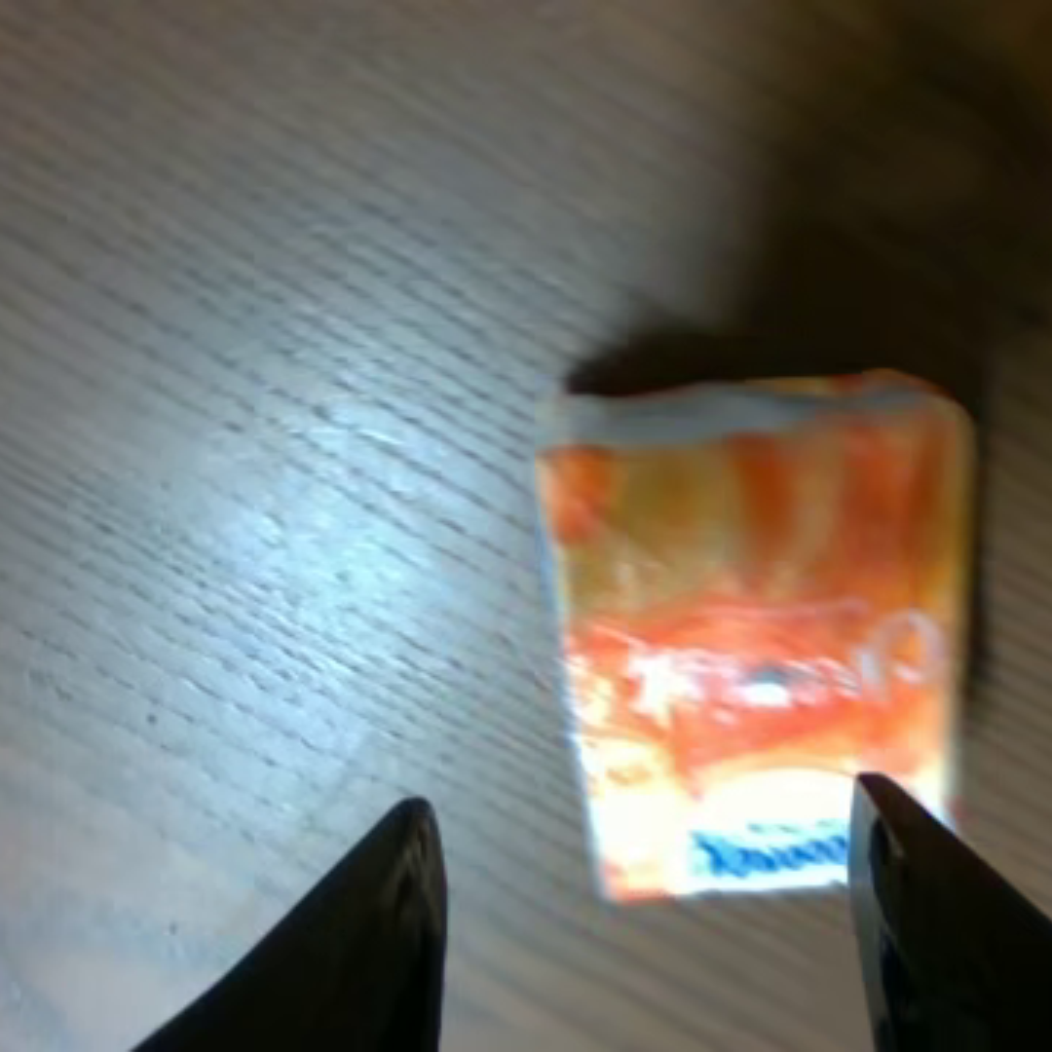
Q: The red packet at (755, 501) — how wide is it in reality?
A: 5.2 centimeters
